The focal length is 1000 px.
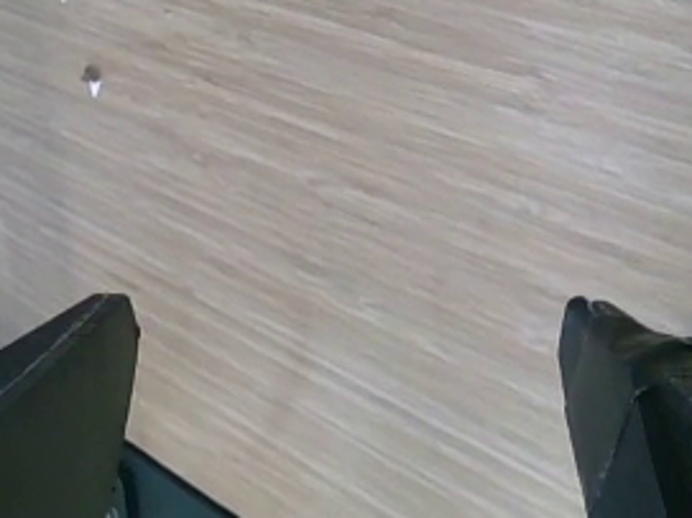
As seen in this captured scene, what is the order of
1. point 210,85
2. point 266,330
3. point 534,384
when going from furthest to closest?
point 266,330, point 210,85, point 534,384

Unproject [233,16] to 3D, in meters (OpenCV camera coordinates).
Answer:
(-0.043, -0.094, 0.381)

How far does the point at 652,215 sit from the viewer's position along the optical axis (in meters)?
0.296

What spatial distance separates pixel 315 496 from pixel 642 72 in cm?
27.5

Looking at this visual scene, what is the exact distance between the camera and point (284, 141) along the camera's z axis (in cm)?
39.1

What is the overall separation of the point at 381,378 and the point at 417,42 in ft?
0.482

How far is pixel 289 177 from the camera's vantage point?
0.397 meters

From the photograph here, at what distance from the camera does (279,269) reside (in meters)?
0.426

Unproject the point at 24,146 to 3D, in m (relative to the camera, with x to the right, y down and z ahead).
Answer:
(-0.170, -0.060, 0.528)

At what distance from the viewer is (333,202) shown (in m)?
0.388

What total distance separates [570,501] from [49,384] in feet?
0.958

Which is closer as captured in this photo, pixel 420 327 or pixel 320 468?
pixel 420 327

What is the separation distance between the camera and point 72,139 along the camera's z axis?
494mm

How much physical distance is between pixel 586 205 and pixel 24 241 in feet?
1.200

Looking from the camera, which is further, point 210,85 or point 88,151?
point 88,151

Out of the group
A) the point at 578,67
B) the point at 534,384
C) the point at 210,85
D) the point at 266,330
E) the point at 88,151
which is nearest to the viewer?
the point at 578,67

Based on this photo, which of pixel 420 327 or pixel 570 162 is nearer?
pixel 570 162

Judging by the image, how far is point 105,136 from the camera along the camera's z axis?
474 mm

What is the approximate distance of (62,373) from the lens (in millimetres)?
114

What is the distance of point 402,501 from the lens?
43.6 centimetres

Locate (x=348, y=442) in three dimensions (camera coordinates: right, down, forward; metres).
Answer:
(0.001, 0.080, 0.444)

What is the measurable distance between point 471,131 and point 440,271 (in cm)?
5.9

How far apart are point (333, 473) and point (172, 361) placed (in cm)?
10.8
